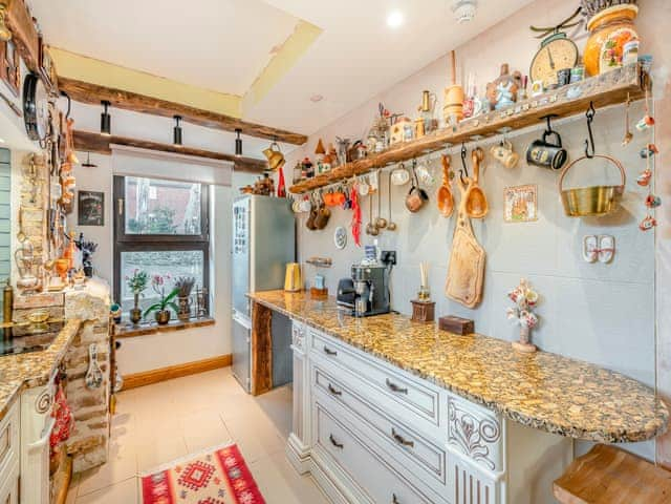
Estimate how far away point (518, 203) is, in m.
1.402
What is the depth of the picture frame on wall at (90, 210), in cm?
287.9
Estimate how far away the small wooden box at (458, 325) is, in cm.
155.3
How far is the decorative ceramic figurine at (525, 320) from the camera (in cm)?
134.2
